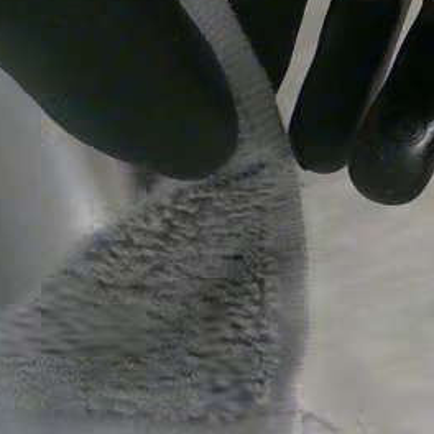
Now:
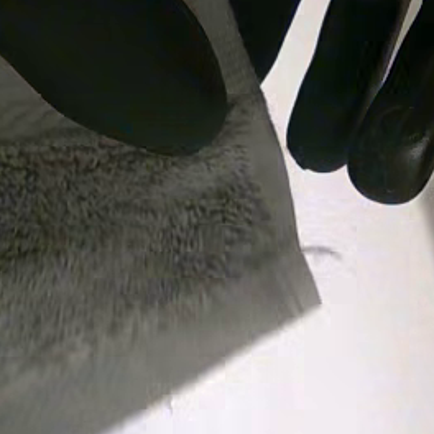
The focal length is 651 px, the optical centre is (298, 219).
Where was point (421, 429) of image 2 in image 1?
out of view
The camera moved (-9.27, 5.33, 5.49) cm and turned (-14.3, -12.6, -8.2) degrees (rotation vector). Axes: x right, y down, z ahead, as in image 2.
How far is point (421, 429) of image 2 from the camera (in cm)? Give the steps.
Match in image 1: out of view, so can't triangulate
Estimated depth ≈ 50.1 cm
